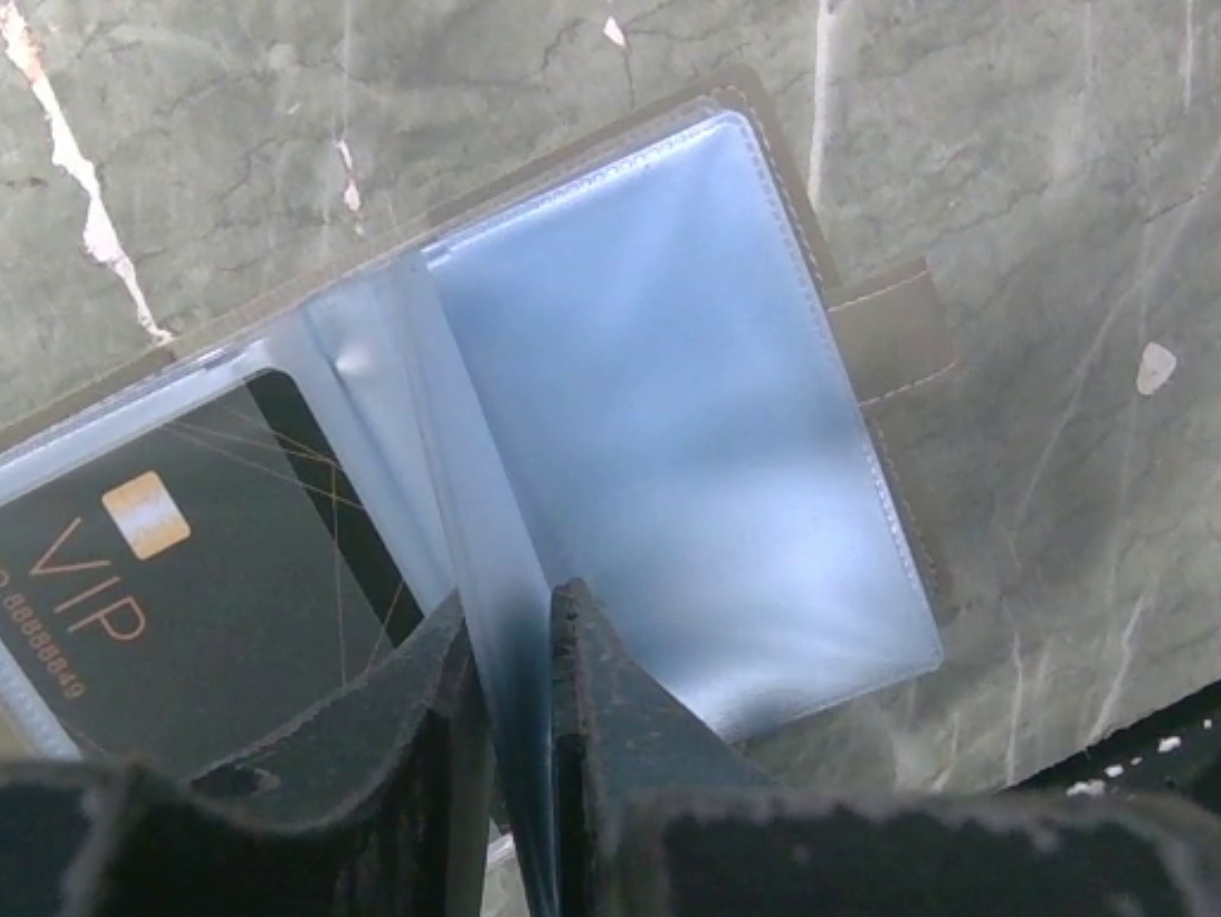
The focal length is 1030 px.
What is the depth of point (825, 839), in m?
0.033
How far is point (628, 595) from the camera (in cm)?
17.4
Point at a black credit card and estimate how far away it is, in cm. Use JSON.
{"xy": [181, 580], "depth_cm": 16.0}
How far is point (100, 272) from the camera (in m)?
0.151
